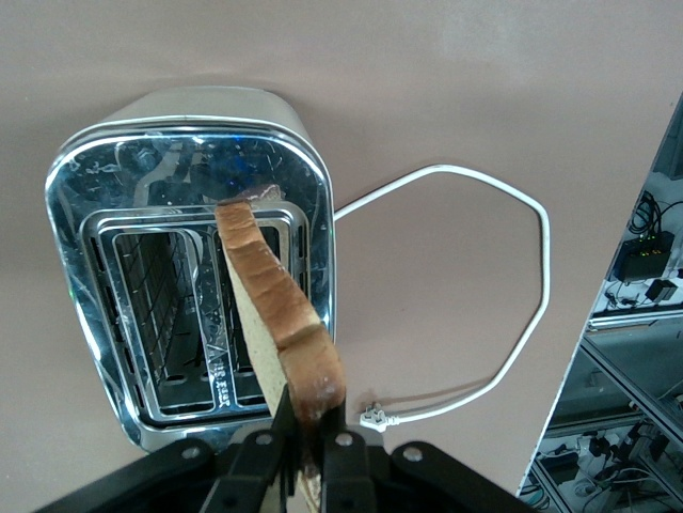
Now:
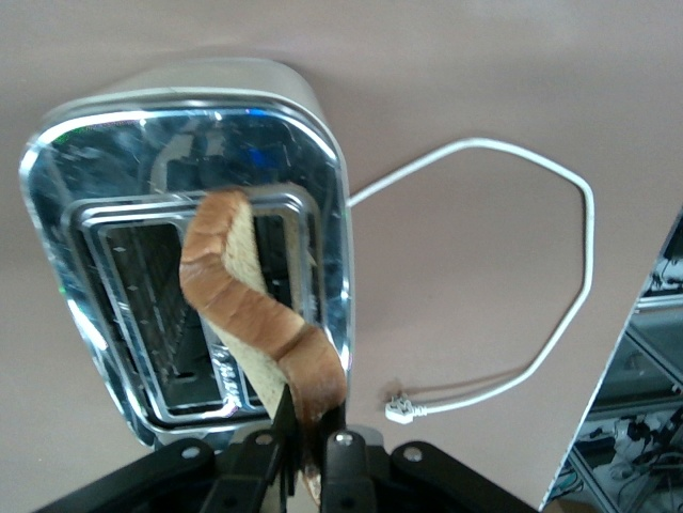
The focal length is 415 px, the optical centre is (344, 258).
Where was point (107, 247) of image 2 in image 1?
[116, 252]
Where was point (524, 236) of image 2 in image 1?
[488, 254]
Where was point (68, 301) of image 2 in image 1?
[76, 303]
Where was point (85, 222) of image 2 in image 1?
[100, 230]
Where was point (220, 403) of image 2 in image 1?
[210, 403]
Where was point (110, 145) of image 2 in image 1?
[128, 162]
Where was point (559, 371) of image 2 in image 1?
[522, 382]
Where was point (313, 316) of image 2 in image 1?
hidden
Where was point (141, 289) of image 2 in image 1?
[141, 293]
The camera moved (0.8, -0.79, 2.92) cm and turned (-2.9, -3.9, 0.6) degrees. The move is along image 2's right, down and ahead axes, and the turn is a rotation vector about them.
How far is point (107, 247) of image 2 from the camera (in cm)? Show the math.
In image 1: (116, 252)
Lens distortion: small
Without the rotation = (116, 252) rotated by (2.9, 3.9, -0.6) degrees = (151, 234)
Disparity in x = 151 - 107 = 44 px
Pixels from centre = 151 - 344 = -193 px
Depth = (focal length * move right - pixels from centre * move ahead) / disparity = (415 * 0.8 - (-193) * 2.92) / 44 = (332 - (-563.56)) / 44 = 895.56 / 44 = 20.4 cm
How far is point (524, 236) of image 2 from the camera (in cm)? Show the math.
In image 1: (488, 254)
Lens distortion: small
Without the rotation = (488, 254) rotated by (2.9, 3.9, -0.6) degrees = (521, 231)
Disparity in y = 231 - 236 = -5 px, too small to triangulate
Depth ~ 45.3 cm
